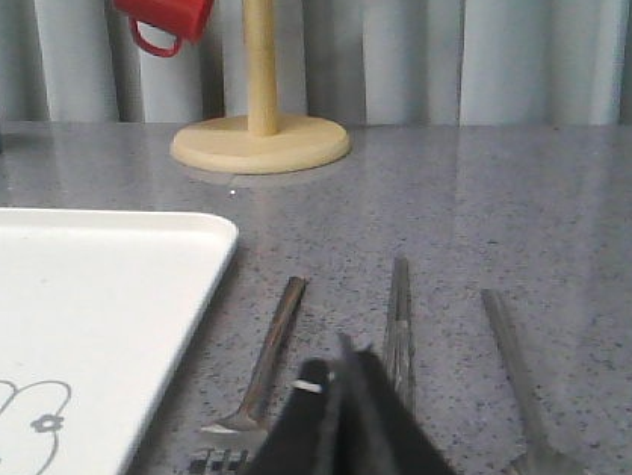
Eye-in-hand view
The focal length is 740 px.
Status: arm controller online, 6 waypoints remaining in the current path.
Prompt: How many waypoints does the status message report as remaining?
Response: 6 waypoints

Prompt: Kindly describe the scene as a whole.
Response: A dark gripper, blurred in the foreground, is positioned over slender utensils on a speckled grey surface. To the left is a white tray with a line drawing near its corner. Behind them stands a light wooden stand holding a red mug, in front of a pale, vertically ridged backdrop.

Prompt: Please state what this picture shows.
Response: The picture shows a speckled grey surface with several slender utensils lying beside a white tray, and a red mug hanging from a wooden stand behind them.

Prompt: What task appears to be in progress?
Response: The gripper appears to be reaching for the utensils on the surface.

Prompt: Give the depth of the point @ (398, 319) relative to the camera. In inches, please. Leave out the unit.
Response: 13.8

